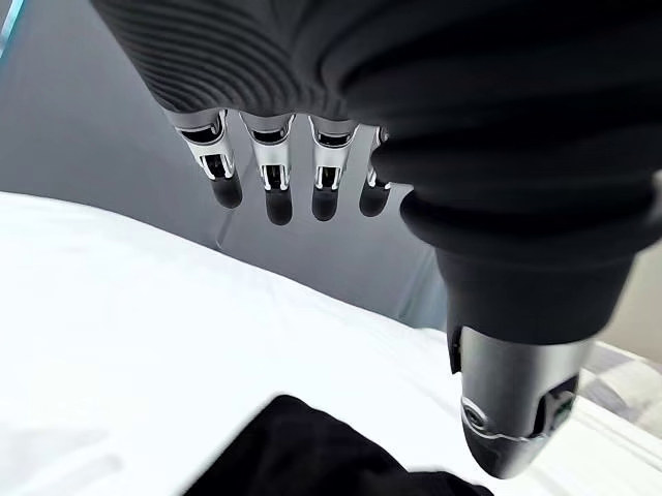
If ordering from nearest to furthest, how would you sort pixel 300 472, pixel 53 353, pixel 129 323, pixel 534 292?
pixel 534 292, pixel 300 472, pixel 53 353, pixel 129 323

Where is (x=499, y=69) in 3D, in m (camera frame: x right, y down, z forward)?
(0.022, -0.026, 0.044)

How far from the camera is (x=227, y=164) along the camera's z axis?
149mm

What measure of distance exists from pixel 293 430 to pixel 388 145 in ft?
0.461

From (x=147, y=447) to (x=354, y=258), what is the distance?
94.1cm

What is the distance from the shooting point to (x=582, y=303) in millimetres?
59

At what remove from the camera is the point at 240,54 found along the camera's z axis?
0.215 feet

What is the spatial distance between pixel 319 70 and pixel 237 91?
0.092 feet

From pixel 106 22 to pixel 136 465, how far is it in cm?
18.5

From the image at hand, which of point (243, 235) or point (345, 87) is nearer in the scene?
point (345, 87)

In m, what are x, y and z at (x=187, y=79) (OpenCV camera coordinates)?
(-0.038, -0.044, 0.078)

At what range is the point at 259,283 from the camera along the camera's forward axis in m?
0.706

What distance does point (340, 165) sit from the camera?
0.174 meters

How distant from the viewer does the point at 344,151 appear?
0.164 meters

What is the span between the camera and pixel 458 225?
0.061m

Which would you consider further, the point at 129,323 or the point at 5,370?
the point at 129,323

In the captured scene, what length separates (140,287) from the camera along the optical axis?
40.8cm

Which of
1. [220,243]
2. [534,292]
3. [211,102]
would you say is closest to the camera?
[534,292]

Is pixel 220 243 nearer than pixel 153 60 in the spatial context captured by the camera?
No

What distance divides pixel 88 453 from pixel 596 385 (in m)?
1.107

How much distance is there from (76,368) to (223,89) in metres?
0.228

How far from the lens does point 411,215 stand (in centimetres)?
7.2

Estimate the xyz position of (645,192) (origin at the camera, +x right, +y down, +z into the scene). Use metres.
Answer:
(0.048, -0.010, 0.049)
